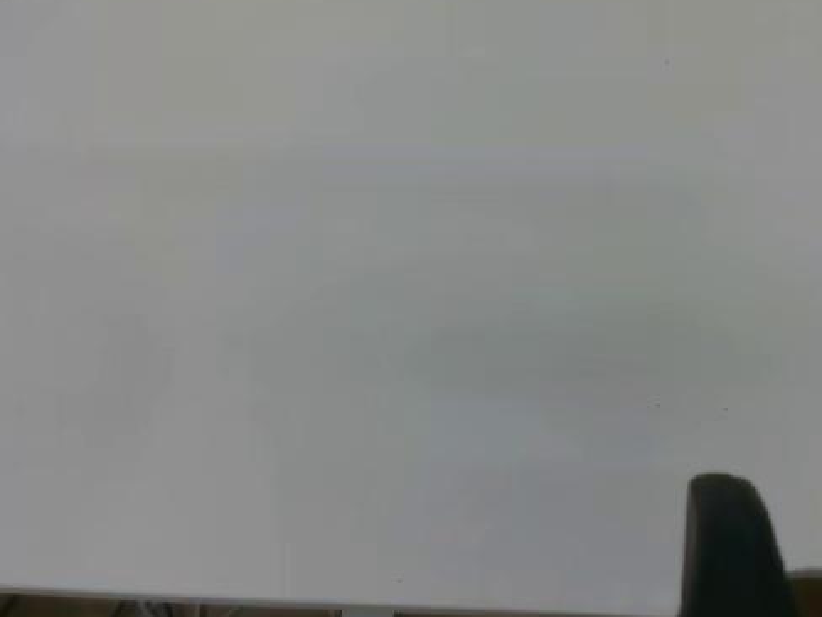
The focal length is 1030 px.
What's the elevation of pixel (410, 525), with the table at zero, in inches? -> 0.0 inches
